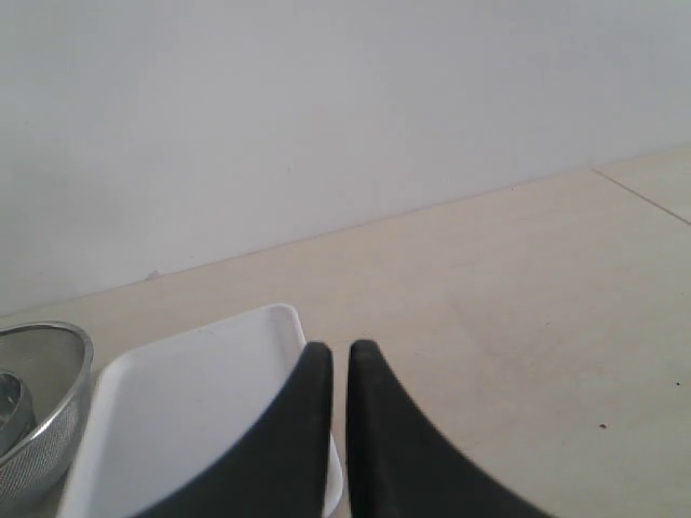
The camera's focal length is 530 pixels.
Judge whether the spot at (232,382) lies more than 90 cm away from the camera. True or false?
False
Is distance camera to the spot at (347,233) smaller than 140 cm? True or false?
True
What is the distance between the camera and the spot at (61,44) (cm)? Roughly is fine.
Approximately 56 cm.
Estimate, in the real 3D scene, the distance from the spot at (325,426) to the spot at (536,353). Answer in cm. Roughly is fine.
It's about 37 cm.
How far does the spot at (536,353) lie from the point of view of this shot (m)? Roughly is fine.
Close to 0.42 m.
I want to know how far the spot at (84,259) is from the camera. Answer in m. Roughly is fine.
Its depth is about 0.69 m.
